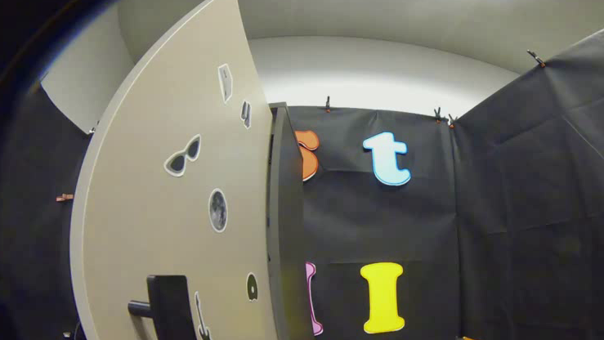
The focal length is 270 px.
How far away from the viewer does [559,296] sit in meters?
0.348

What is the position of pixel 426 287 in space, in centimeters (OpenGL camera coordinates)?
(47.5, -52.2, -84.5)

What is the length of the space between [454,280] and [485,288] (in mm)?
167

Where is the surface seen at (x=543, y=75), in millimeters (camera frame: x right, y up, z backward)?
(689, 412, -516)

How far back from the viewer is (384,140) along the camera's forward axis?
3.633 ft

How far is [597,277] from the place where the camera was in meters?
0.247

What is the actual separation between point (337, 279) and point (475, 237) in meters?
0.574

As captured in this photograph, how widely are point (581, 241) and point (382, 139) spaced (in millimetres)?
898

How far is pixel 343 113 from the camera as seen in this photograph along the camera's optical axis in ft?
3.804

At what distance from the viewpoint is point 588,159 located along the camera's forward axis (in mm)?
349

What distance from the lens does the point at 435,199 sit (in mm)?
1000

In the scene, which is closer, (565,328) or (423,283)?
(565,328)

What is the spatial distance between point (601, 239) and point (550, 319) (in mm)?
314

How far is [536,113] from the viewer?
55.7cm

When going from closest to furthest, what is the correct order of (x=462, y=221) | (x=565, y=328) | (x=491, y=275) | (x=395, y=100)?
1. (x=565, y=328)
2. (x=491, y=275)
3. (x=462, y=221)
4. (x=395, y=100)

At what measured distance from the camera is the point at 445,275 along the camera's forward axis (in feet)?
2.810

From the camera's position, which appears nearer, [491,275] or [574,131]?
[574,131]

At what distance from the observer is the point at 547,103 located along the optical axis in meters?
0.508

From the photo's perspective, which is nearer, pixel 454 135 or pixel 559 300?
pixel 559 300

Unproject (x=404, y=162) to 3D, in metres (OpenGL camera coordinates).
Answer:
(0.436, 0.048, -1.074)

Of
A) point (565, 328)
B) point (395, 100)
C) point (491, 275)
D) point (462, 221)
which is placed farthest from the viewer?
point (395, 100)

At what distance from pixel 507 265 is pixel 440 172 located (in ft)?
1.880

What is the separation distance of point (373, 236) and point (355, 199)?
0.178 metres
